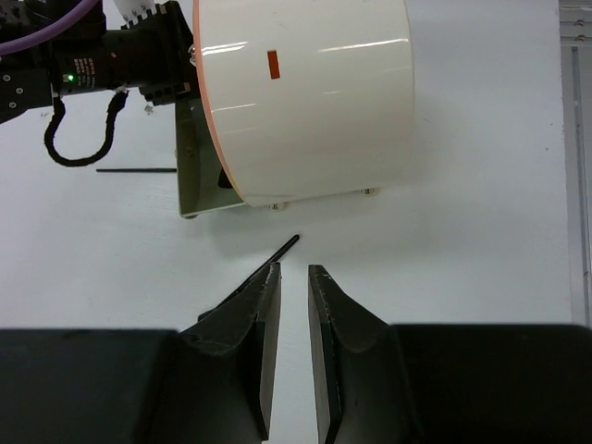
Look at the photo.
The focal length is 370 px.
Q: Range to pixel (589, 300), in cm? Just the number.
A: 42.0
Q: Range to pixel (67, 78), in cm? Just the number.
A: 31.2
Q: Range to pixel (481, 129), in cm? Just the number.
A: 49.9
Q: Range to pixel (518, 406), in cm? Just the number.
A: 2.9
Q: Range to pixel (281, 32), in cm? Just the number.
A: 28.0
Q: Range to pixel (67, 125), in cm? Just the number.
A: 61.4
